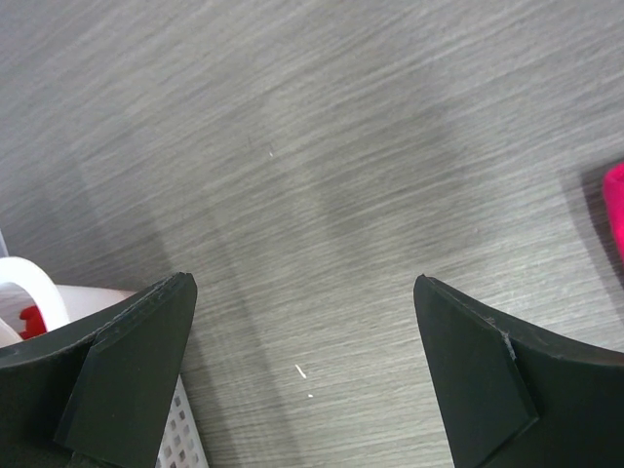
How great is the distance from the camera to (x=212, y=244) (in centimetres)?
27.3

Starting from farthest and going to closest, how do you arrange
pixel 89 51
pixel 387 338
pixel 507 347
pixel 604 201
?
pixel 89 51
pixel 387 338
pixel 604 201
pixel 507 347

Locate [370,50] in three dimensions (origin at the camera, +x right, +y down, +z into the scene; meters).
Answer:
(0.034, -0.109, 0.224)

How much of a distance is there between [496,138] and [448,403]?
0.494 ft

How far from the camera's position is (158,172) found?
0.926 ft

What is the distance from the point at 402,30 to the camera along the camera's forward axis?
21.7cm

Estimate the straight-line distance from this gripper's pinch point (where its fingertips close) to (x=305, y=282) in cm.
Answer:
10.3

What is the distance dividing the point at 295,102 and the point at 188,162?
0.090 metres

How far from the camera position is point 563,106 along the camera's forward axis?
7.68 inches

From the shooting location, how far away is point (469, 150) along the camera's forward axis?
21.2cm

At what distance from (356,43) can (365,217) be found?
10.4 centimetres

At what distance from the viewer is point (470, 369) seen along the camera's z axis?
0.327ft

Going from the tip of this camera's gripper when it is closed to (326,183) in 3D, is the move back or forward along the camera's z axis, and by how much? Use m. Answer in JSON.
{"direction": "forward", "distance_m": 0.092}

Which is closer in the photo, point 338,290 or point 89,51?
point 338,290

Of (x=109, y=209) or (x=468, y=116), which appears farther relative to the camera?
(x=109, y=209)

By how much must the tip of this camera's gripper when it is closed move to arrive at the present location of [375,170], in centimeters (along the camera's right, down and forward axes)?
(4.1, -5.8, 8.1)

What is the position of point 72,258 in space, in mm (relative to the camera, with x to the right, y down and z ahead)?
(-202, 19, 319)

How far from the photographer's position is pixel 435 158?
0.218 metres

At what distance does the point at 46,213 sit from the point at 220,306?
0.602ft

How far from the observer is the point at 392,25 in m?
0.219

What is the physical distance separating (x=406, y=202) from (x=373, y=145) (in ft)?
0.128

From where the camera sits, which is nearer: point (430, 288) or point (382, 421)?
point (430, 288)

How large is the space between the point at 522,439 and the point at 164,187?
0.876 ft

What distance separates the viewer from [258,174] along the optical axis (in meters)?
0.255

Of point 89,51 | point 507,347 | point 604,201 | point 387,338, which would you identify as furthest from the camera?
point 89,51

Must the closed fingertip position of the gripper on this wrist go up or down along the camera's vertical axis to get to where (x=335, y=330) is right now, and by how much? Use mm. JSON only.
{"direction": "down", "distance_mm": 43}

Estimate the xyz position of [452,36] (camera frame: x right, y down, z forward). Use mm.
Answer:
(77, -110, 209)
